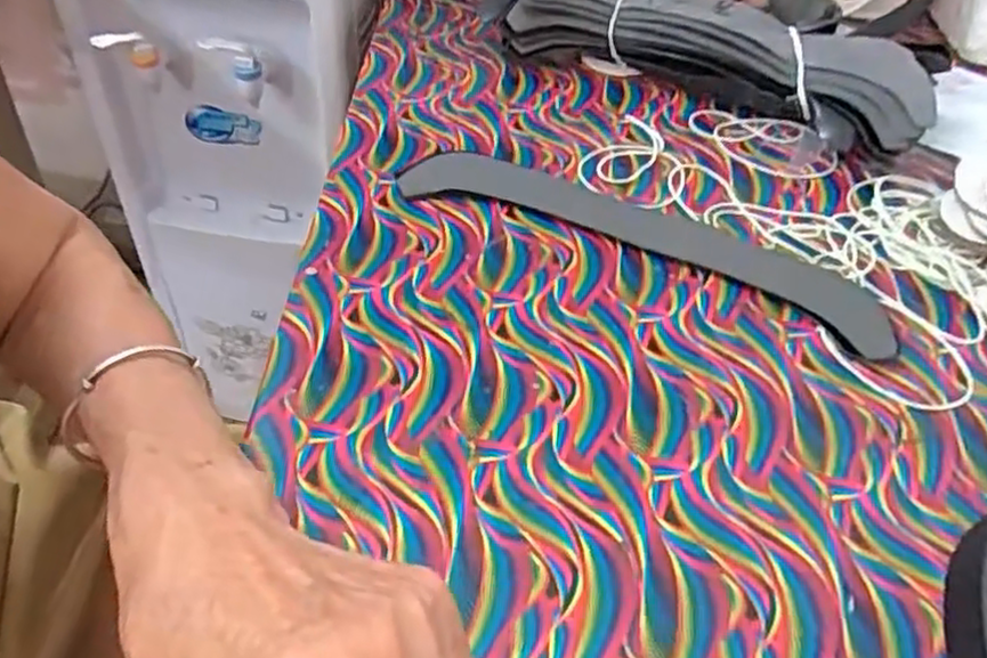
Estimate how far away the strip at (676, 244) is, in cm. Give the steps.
Edge pixels: (412, 167), (898, 339)
Physical span ≈ 31.3 cm
Apparent span = √((898 − 412)² + (339 − 167)²) = 516 px
Focal length ≈ 790 px
Distance from the camera = focal length × physical span ÷ apparent span = 790 × 31.3 ÷ 516 = 47.9 cm
